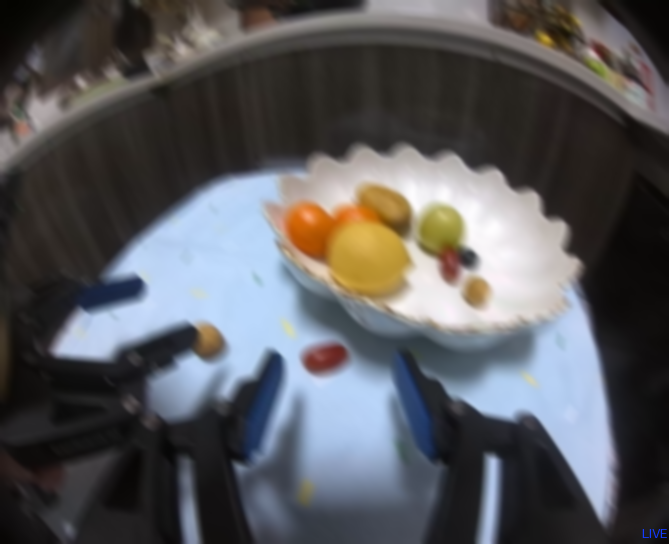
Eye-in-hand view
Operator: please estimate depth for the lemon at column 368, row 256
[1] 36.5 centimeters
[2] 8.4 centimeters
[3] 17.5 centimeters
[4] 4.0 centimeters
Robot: 3
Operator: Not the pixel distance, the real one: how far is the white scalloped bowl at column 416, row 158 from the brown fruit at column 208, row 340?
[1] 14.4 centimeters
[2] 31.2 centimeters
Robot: 2
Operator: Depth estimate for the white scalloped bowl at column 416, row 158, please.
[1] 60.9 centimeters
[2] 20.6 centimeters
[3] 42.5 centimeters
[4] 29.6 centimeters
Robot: 4
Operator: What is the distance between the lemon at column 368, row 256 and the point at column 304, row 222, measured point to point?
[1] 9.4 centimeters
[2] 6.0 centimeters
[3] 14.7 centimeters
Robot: 2
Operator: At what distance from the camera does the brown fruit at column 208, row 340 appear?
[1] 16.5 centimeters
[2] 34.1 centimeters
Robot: 1
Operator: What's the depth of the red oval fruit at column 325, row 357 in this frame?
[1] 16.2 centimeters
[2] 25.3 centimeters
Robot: 1
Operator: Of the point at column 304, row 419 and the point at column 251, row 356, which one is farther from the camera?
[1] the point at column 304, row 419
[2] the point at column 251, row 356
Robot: 2
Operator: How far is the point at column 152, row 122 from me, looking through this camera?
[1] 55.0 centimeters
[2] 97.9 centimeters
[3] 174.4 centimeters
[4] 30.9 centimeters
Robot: 1
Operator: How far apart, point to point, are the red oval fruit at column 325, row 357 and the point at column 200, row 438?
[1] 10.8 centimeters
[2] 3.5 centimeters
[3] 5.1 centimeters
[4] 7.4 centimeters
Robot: 1
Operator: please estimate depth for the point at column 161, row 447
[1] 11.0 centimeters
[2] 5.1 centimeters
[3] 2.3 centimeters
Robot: 2
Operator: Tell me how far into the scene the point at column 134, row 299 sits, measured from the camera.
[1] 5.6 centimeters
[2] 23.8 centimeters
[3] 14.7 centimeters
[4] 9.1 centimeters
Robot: 3
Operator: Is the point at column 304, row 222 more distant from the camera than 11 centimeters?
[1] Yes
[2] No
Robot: 1
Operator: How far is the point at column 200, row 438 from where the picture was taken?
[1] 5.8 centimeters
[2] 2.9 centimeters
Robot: 1
